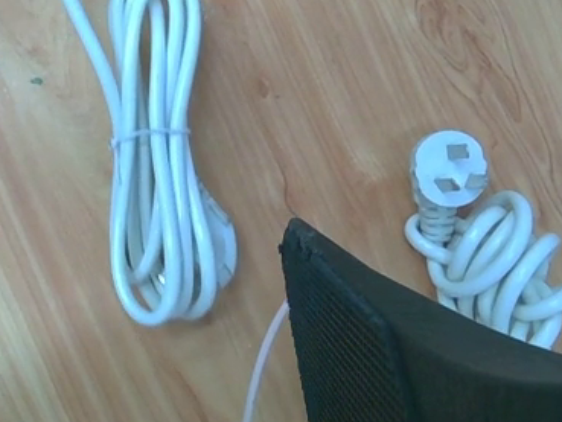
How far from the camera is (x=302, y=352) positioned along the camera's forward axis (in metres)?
0.14

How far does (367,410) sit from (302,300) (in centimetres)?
4.0

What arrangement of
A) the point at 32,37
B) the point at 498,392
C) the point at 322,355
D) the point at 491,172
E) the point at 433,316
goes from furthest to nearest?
1. the point at 491,172
2. the point at 32,37
3. the point at 322,355
4. the point at 433,316
5. the point at 498,392

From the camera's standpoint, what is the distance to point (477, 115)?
1.188 ft

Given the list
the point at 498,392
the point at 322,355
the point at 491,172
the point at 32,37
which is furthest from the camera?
the point at 491,172

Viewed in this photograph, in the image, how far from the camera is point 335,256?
123 millimetres

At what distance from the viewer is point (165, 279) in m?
0.30

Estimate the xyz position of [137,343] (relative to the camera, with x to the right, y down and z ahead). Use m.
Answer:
(-0.071, 0.066, 0.324)

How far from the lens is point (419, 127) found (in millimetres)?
356

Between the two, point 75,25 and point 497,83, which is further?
point 497,83

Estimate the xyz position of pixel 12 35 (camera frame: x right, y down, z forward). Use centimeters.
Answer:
(-13.9, -9.1, 31.7)

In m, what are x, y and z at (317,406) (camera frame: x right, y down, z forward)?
(0.006, 0.035, 0.125)

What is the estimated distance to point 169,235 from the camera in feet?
0.97

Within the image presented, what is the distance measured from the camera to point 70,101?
1.056 ft

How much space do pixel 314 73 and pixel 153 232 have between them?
0.395ft

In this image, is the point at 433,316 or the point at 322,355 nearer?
the point at 433,316

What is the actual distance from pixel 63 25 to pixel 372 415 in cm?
28.7

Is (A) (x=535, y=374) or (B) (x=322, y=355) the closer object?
(A) (x=535, y=374)

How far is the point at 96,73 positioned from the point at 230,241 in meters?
0.11

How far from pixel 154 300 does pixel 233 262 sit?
0.137ft

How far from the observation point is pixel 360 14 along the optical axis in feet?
1.16

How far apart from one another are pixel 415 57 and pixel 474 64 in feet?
0.10

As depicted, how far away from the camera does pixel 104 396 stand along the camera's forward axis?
32.0cm
